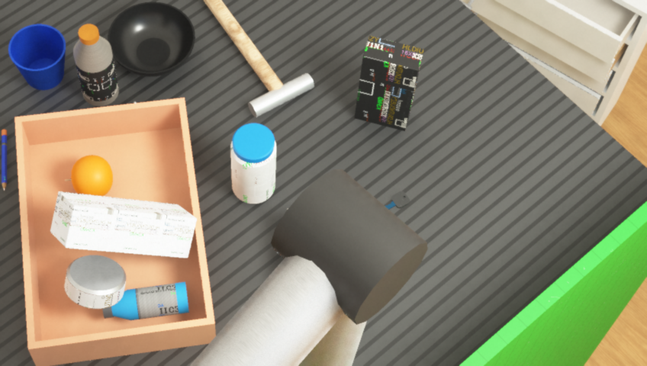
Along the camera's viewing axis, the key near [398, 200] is 190 centimetres out.
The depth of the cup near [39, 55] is 198 centimetres.
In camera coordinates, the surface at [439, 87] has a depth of 200 centimetres.
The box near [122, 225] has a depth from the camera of 172 centimetres.
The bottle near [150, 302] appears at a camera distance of 175 centimetres.
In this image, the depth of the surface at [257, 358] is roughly 111 centimetres.
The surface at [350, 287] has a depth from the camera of 110 centimetres.
